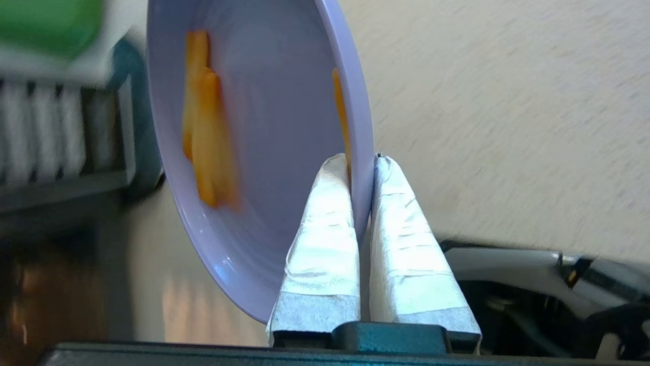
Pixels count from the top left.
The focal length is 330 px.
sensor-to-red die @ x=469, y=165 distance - red die not found
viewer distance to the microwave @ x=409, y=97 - not in the image
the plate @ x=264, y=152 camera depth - 183 mm
